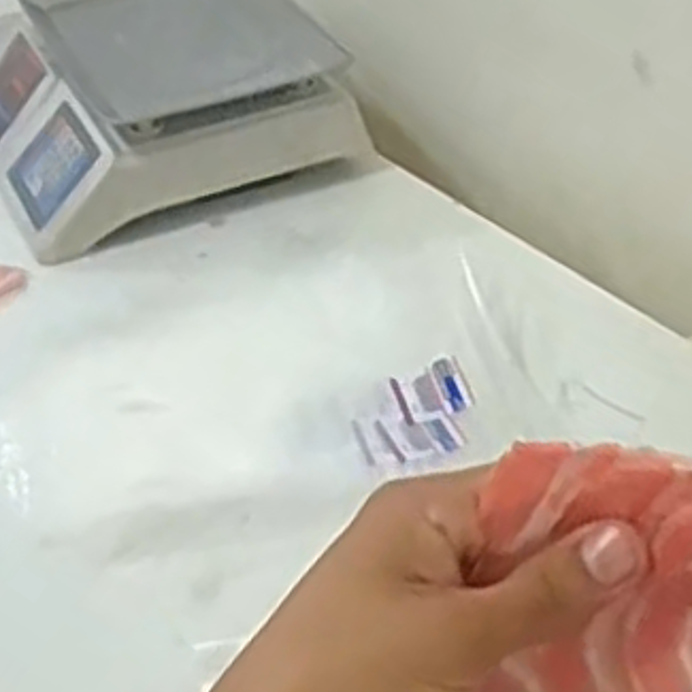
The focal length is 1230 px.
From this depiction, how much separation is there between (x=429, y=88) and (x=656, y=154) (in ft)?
0.807

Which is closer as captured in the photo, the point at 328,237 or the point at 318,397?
the point at 318,397

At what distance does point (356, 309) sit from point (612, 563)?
64.8cm

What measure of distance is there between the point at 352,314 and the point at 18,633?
35.8cm

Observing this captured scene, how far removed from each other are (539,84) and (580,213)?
0.396 ft

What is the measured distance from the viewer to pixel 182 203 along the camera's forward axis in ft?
3.675

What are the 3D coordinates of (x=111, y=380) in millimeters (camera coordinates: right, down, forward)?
(-173, 25, 896)

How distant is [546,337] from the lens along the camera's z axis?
95.5cm

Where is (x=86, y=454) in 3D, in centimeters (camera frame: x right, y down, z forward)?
(-18.4, 7.7, 85.7)

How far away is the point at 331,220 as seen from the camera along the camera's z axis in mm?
1095

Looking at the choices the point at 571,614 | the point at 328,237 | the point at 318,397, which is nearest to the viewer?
the point at 571,614

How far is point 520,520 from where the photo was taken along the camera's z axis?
14.02 inches

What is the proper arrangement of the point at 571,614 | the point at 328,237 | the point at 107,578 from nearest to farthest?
the point at 571,614 → the point at 107,578 → the point at 328,237

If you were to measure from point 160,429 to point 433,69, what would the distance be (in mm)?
480

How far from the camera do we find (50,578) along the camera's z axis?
2.676ft

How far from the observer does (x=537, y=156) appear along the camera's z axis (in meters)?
1.135

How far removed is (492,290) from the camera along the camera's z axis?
0.991m

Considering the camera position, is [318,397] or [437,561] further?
[318,397]

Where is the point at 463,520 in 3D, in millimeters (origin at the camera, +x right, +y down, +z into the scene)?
(33, 50, 352)

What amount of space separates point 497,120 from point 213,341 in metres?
0.373

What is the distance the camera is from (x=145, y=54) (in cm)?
127.7

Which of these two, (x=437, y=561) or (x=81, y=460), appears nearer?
(x=437, y=561)

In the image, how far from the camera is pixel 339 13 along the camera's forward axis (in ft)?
3.994
